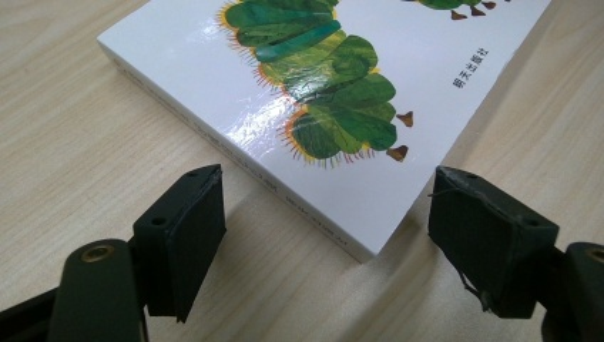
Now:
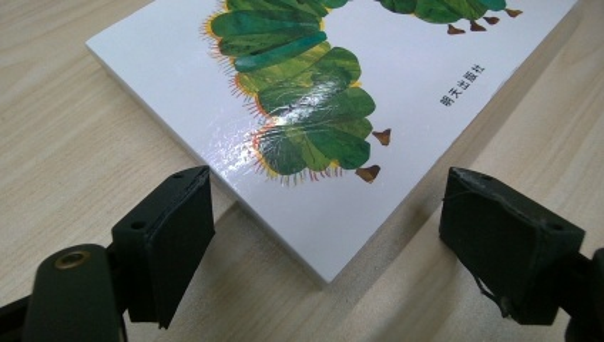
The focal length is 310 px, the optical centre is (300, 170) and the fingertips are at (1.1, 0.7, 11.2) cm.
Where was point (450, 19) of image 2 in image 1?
[452, 5]
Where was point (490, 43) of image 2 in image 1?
[490, 27]
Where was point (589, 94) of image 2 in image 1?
[572, 66]
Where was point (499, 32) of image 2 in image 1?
[497, 16]
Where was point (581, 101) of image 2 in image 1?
[565, 72]
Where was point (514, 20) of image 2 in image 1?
[509, 4]
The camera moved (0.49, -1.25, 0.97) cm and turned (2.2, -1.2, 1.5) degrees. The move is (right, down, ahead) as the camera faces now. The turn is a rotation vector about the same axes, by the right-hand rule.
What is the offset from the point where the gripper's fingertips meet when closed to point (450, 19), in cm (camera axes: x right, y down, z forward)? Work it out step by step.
Match in image 1: (452, 5)
Lens distortion: small
Without the rotation = (452, 5) rotated by (-2.2, 1.2, -1.5) degrees = (453, 14)
Parallax in y = 14 - 19 = -5 px, too small to triangulate
Depth by eye ~ 11.5 cm
Right of the camera = (x - centre x) * depth / focal length = (450 - 300) * 11.5 / 310 = 5.6 cm
Down from the camera = (y - centre y) * depth / focal length = (19 - 170) * 11.5 / 310 = -5.6 cm
From the fingertips = (right, down, depth) - fingertips = (5.6, -5.6, 11.5) - (1.1, 0.7, 11.2) = (4.5, -6.3, 0.3) cm
Between the fingers? no
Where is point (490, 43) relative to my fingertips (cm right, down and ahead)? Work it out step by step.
Match in image 1: (490, 27)
Lens distortion: small
Without the rotation = (490, 27) rotated by (-2.2, 1.2, -1.5) degrees = (492, 35)
Parallax in y = 35 - 43 = -8 px, too small to triangulate
Depth by eye ~ 10.9 cm
Right of the camera = (x - centre x) * depth / focal length = (490 - 300) * 10.9 / 310 = 6.7 cm
Down from the camera = (y - centre y) * depth / focal length = (43 - 170) * 10.9 / 310 = -4.5 cm
From the fingertips = (right, down, depth) - fingertips = (6.7, -4.5, 10.9) - (1.1, 0.7, 11.2) = (5.6, -5.2, -0.3) cm
Between the fingers? no
